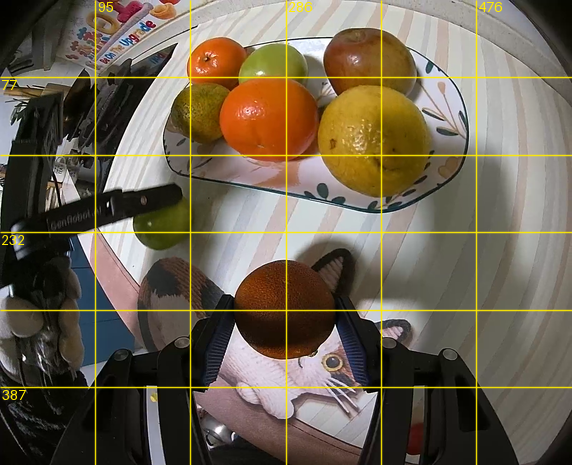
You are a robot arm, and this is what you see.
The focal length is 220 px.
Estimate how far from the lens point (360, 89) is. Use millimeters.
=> 84 mm
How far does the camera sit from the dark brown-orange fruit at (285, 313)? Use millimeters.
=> 93 mm
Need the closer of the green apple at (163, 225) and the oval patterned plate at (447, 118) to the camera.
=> the oval patterned plate
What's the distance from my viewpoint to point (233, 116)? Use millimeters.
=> 112 mm
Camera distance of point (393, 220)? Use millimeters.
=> 136 mm
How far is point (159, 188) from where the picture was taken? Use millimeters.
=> 146 mm
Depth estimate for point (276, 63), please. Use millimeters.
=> 118 mm
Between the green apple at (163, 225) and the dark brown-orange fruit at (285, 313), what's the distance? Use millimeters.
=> 132 mm
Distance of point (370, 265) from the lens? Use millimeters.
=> 141 mm
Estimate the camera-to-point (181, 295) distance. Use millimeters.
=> 204 mm
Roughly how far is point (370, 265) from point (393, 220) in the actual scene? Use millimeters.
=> 35 mm
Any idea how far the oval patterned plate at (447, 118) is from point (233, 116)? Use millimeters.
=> 143 mm
